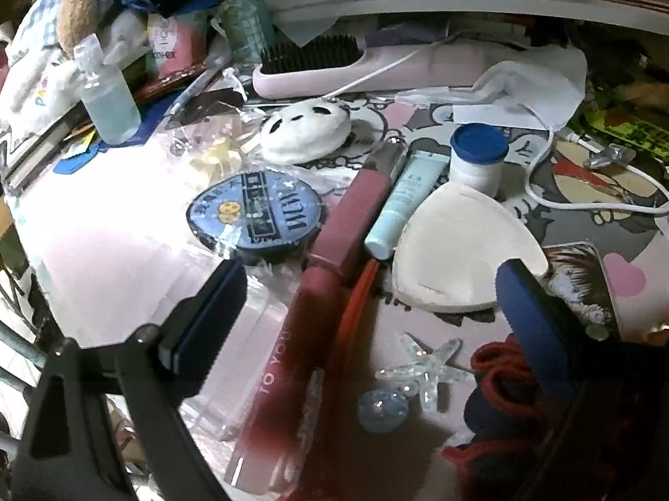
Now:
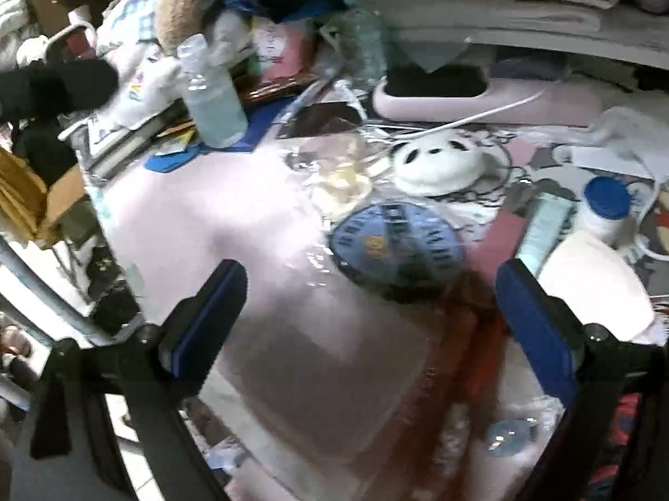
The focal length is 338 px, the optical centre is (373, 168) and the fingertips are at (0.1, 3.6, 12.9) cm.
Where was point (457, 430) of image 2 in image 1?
[311, 398]
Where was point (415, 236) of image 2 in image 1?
[269, 199]
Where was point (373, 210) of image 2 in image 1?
[234, 180]
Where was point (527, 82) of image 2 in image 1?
[403, 48]
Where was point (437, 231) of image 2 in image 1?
[294, 193]
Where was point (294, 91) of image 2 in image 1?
[185, 83]
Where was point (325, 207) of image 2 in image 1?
[194, 182]
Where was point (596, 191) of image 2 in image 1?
[465, 138]
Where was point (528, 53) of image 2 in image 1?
[405, 19]
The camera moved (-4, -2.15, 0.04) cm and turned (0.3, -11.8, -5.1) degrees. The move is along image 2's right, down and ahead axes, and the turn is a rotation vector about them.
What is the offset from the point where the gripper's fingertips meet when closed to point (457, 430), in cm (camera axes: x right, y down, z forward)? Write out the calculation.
In image 1: (311, 398)
Lens distortion: too large to triangulate
Depth ≈ 9.7 cm
Right of the camera ≈ 3.2 cm
Down from the camera ≈ 10.0 cm
Offset = (right, down, depth) - fingertips = (3.2, 10.0, 9.7) - (0.1, 3.6, 12.9) = (3.1, 6.4, -3.2) cm
If I closed now, would that point be between the fingertips? no
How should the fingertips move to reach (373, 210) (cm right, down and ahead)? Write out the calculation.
In image 1: (234, 180)
Lens distortion: too large to triangulate
Depth ≈ 18.7 cm
Right of the camera = (x - centre x) * depth / focal length = (373 - 373) * 18.7 / 338 = 0.0 cm
Down from the camera = (y - centre y) * depth / focal length = (210 - 168) * 18.7 / 338 = 2.3 cm
Offset = (right, down, depth) - fingertips = (0.0, 2.3, 18.7) - (0.1, 3.6, 12.9) = (-0.1, -1.3, 5.8) cm
If I closed now, would that point be between the fingertips? no
